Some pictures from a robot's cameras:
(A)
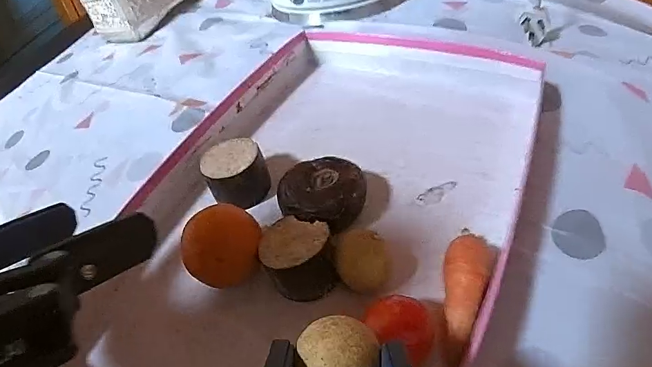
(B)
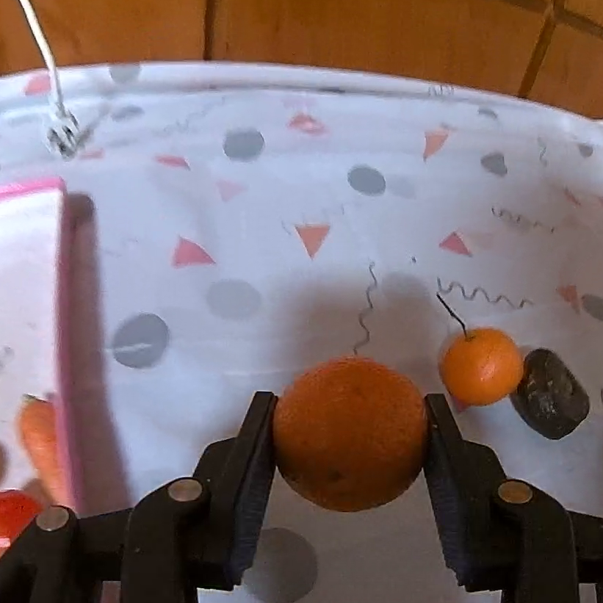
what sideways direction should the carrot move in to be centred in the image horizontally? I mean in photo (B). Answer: right
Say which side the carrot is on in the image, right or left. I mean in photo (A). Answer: right
